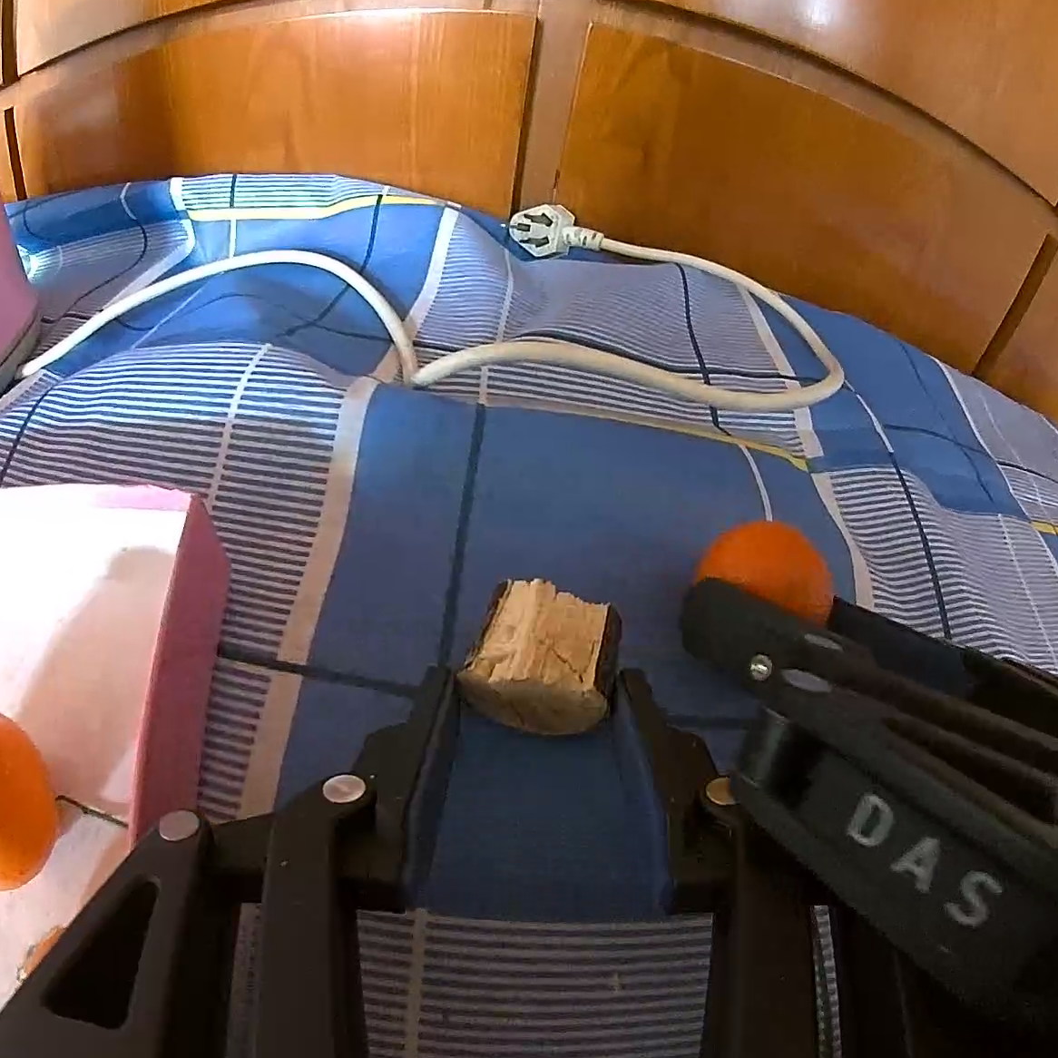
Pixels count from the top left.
**Question:** If the arm on the image's right takes whichever of the two is further right, which does it take, the brown wood-like chunk or the orange @ (x=769, y=568)?
**Answer:** The orange

**Question:** If this photo were cropped to just its right half, would most of the orange @ (x=769, y=568) survive the crop?
**Answer:** Yes

